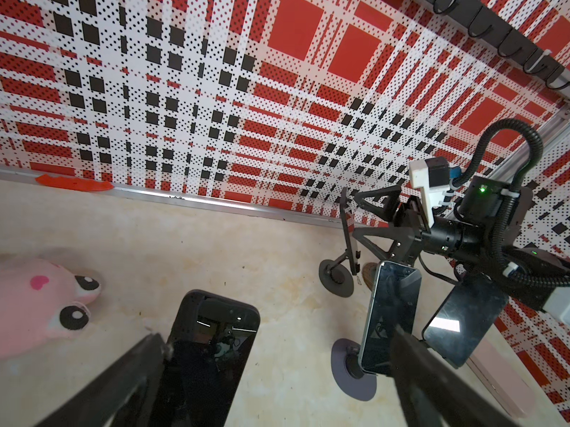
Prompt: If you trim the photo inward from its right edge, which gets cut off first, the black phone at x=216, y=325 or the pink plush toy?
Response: The black phone.

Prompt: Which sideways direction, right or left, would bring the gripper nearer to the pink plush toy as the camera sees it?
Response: Left.

